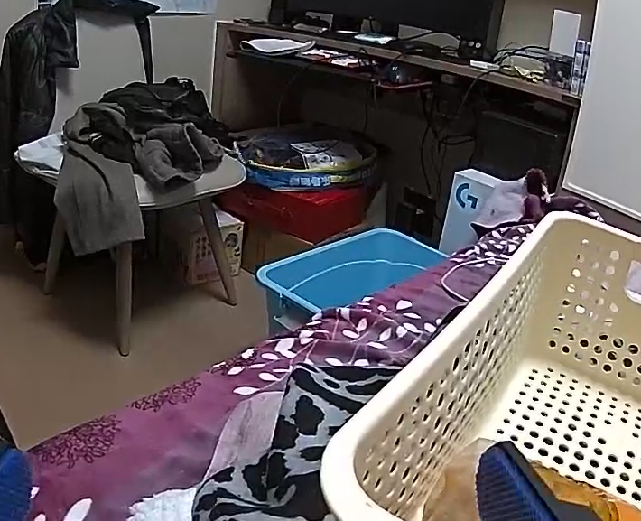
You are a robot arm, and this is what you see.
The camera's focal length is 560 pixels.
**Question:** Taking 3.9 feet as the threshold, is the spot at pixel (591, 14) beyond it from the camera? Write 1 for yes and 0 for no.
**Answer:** 1

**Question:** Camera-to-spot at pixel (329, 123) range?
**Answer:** around 7.8 feet

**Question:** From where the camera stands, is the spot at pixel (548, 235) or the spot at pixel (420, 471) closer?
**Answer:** the spot at pixel (420, 471)

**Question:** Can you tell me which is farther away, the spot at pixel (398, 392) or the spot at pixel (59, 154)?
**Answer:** the spot at pixel (59, 154)

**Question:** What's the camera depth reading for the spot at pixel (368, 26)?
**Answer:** around 6.7 feet

